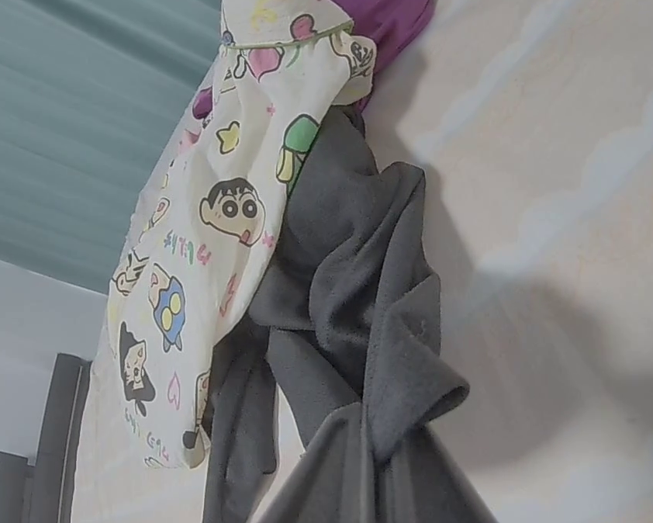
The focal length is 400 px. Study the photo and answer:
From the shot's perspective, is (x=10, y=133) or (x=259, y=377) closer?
(x=259, y=377)

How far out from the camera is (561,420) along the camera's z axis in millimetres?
103

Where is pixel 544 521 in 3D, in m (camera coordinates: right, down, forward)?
(0.060, 0.077, 0.097)

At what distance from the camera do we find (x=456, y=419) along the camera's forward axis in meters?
0.133

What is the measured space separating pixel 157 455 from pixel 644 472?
27.4cm

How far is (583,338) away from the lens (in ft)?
0.338

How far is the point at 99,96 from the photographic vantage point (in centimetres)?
147.4

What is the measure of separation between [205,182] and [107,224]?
213.5 cm

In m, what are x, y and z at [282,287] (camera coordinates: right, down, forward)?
(-0.023, 0.014, 0.211)

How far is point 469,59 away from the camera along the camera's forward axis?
0.173m

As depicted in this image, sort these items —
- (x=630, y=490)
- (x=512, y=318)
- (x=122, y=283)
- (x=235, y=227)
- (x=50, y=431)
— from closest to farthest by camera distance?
1. (x=630, y=490)
2. (x=512, y=318)
3. (x=235, y=227)
4. (x=122, y=283)
5. (x=50, y=431)

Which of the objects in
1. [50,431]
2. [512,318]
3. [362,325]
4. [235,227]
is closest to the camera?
[512,318]

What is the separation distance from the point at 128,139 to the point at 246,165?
1726mm

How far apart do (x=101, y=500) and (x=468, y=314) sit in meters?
0.727

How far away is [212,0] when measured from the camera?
124.4 centimetres

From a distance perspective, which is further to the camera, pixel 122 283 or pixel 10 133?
pixel 10 133

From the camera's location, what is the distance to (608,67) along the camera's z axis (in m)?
0.110

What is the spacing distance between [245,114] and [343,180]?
87 mm

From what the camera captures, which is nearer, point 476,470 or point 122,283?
point 476,470

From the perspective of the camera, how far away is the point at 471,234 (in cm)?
14.8

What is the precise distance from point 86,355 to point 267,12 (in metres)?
2.647

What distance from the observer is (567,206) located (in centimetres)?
11.6

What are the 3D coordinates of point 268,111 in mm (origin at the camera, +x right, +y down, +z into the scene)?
(-34, -85, 219)
